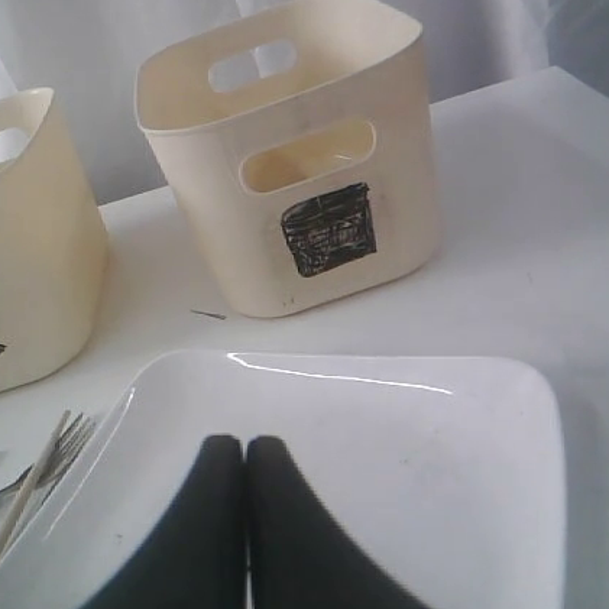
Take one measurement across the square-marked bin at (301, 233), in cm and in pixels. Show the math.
Actual size ≈ 13.7 cm
Edges: (175, 195), (428, 111)
Size in the image = √((428 - 175)² + (195 - 111)²) = 267 px
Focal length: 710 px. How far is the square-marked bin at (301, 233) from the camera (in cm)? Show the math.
Distance from the camera = focal length · actual size / size in the image = 710 · 13.7 / 267 = 36.4 cm
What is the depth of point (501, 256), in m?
0.402
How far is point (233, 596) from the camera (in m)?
0.076
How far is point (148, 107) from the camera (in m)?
0.445
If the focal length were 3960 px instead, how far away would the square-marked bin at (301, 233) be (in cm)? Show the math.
Distance from the camera = focal length · actual size / size in the image = 3960 · 13.7 / 267 = 203.2 cm
